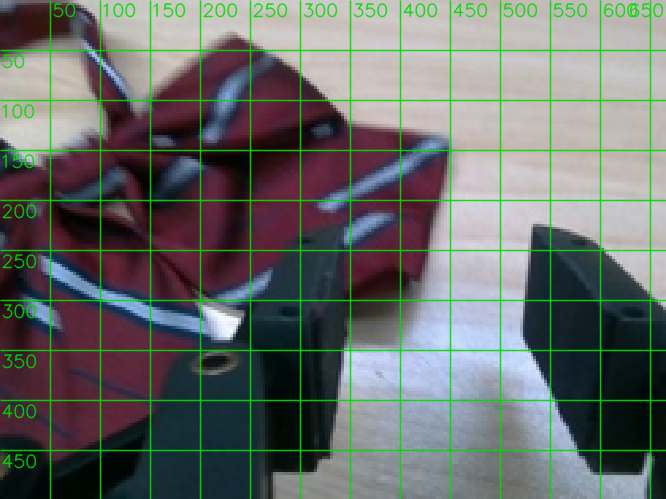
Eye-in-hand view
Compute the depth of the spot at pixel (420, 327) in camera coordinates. It's about 131 mm away.
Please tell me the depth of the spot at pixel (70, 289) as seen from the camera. Maybe 139 mm.
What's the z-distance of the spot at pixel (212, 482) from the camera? That's 52 mm.
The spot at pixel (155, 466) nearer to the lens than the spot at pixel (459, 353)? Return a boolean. True
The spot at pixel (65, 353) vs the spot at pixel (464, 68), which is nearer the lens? The spot at pixel (65, 353) is nearer the lens.
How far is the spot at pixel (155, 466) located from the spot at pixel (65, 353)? My estimate is 89 mm.
